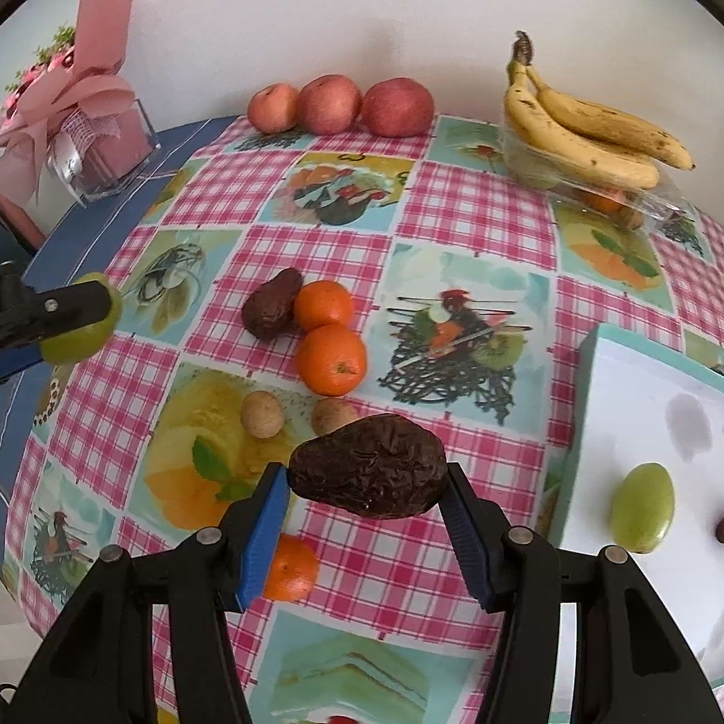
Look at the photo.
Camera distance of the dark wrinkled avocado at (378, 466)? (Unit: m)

0.098 m

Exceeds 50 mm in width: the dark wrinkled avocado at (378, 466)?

nope

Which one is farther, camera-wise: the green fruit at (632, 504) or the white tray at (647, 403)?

the white tray

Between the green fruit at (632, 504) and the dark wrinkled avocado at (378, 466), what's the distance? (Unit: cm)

14.3 cm

